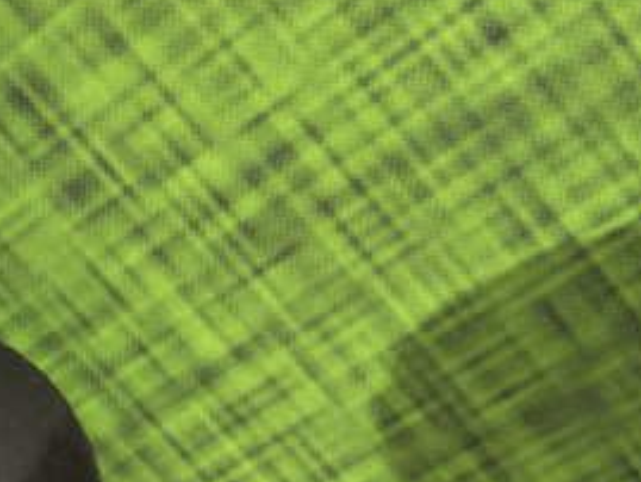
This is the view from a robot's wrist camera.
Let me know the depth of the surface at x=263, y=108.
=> about 191 mm
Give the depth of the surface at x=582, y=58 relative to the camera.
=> about 186 mm
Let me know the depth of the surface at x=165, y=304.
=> about 203 mm
